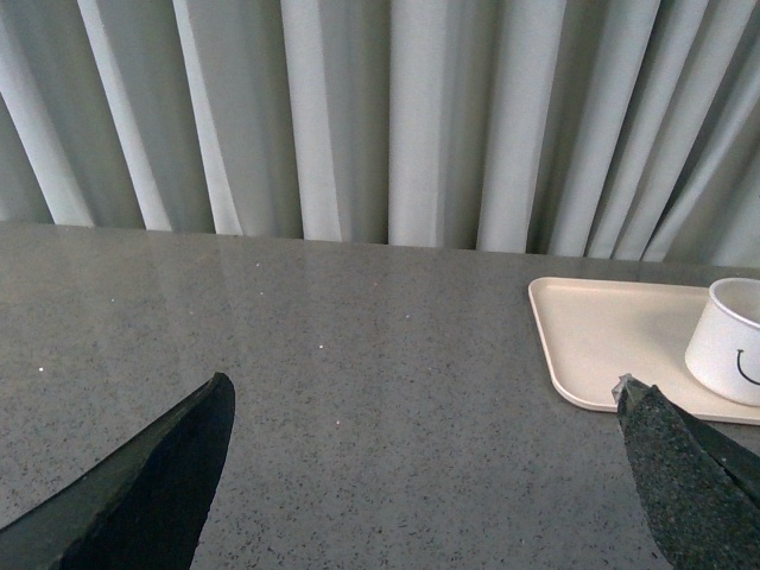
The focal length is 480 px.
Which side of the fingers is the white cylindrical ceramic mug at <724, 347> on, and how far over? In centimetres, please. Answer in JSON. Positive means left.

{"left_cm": -29.3}

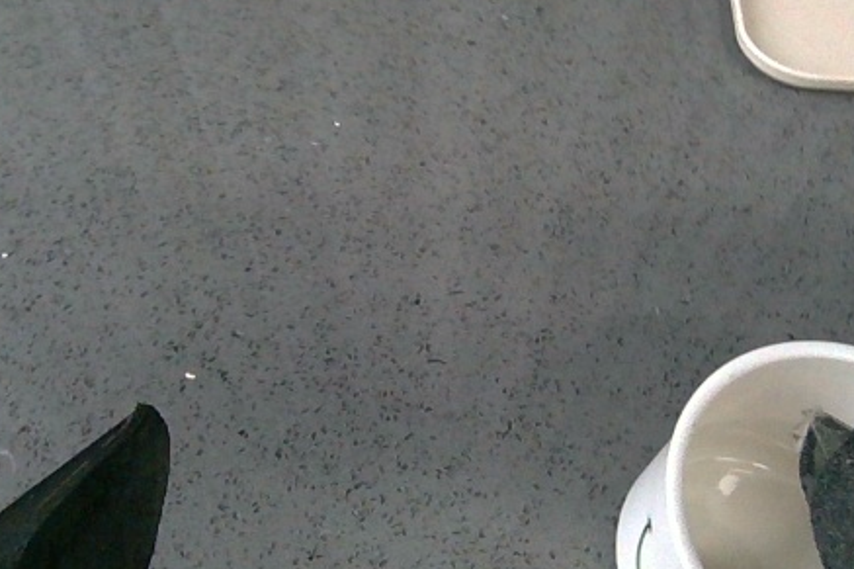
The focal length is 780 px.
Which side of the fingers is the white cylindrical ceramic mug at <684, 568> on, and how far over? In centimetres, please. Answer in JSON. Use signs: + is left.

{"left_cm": -5.7}

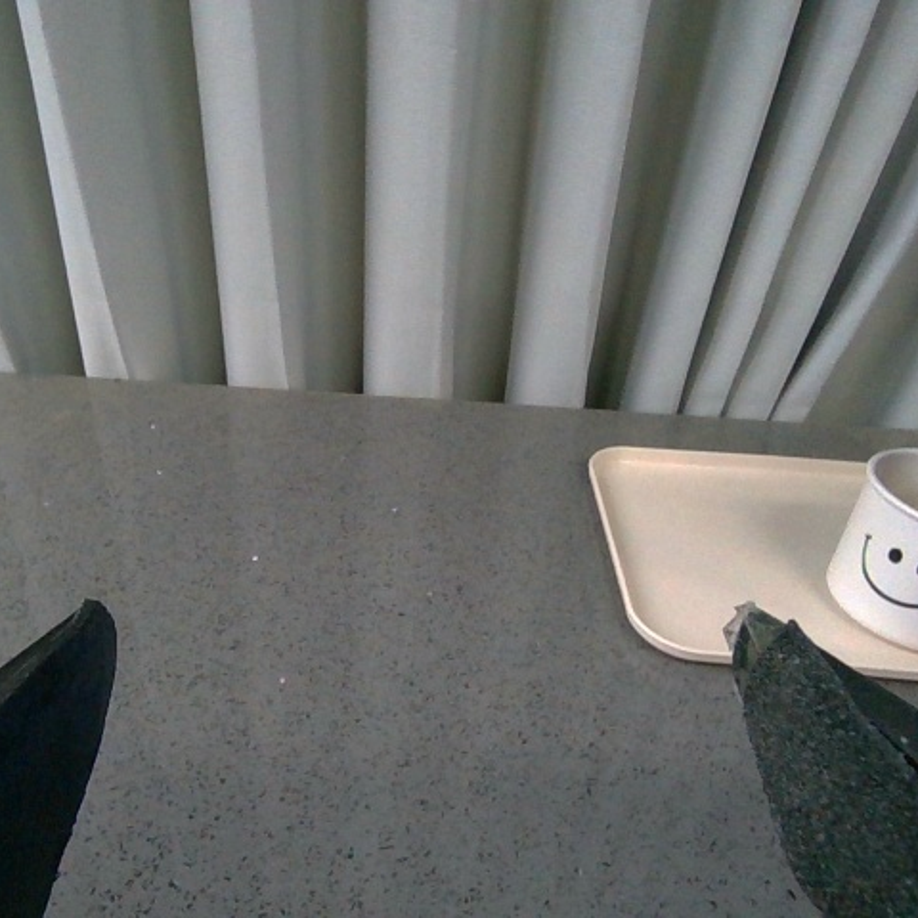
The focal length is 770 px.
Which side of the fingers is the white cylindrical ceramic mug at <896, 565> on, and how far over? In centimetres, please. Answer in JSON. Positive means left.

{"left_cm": -29.2}

